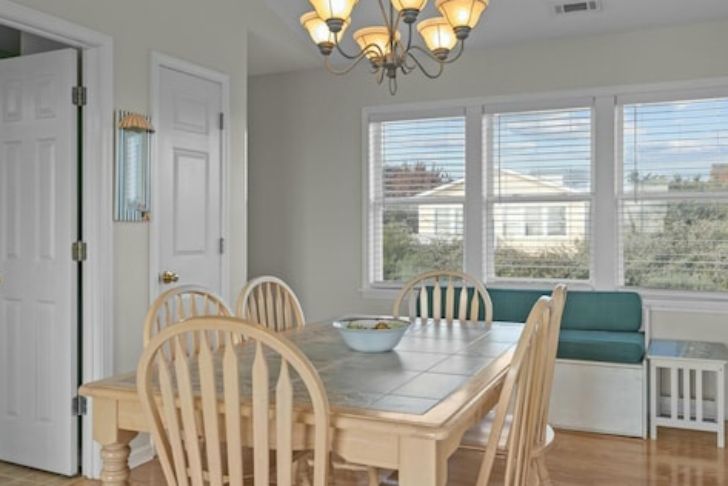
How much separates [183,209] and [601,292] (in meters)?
2.64

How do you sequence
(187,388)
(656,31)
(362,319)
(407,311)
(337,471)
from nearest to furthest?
(187,388), (362,319), (337,471), (656,31), (407,311)

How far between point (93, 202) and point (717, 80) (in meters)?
3.71

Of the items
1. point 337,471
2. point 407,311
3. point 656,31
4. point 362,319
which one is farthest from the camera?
point 407,311

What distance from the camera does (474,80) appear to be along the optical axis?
16.0 ft

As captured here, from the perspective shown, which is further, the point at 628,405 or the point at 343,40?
the point at 343,40

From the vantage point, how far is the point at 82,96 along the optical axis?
11.2 ft

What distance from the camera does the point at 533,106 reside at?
4715mm

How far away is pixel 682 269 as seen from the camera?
4.33 m

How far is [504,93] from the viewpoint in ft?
15.7

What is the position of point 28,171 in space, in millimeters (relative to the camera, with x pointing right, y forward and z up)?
(-1692, 3519, 363)

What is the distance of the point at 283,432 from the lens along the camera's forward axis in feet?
5.30

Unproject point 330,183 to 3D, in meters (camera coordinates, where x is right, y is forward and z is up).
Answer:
(-0.26, 5.37, 0.47)

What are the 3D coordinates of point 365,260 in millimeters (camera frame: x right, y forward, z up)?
(14, 5230, -133)

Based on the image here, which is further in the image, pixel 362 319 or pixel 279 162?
pixel 279 162

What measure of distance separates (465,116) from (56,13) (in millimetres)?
2783

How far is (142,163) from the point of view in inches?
142

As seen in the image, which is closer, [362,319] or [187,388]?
[187,388]

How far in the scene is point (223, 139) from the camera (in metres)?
4.25

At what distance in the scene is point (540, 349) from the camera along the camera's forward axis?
2050 mm

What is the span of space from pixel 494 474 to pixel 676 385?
7.32 feet

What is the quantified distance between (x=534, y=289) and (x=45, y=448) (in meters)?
3.08

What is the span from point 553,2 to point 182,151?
2.42m
